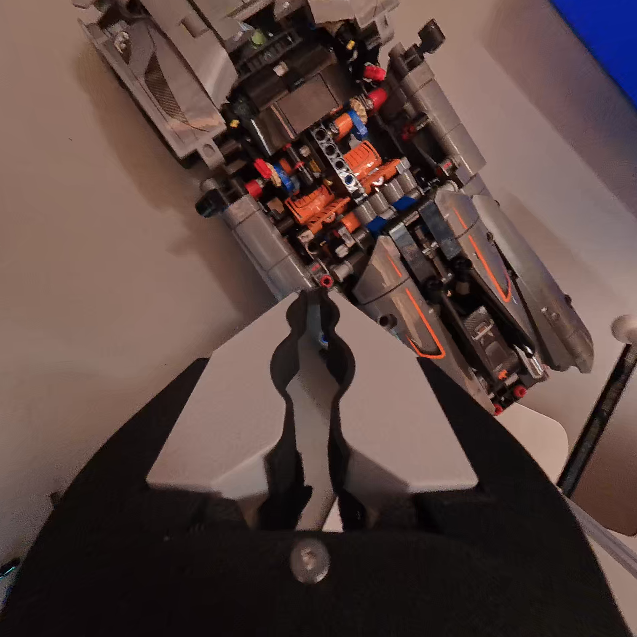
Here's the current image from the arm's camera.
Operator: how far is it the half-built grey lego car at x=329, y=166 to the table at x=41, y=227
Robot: 15 centimeters
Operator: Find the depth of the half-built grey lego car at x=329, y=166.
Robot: 17 centimeters
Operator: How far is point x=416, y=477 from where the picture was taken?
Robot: 6 centimeters
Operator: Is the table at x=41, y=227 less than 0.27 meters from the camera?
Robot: yes
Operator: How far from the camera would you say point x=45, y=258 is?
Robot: 18 centimeters
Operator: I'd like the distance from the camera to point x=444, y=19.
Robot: 21 centimeters
